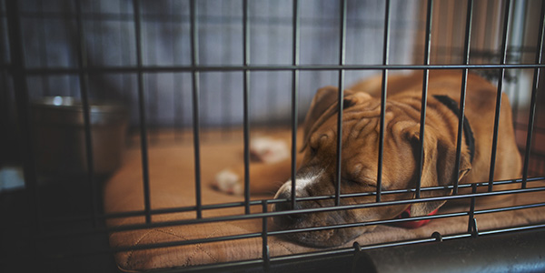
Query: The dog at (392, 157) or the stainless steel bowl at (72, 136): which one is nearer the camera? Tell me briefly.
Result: The dog is closest.
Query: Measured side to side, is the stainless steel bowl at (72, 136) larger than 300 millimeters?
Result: no
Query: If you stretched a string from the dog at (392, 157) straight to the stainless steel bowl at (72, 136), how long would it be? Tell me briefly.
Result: About 627 millimeters.
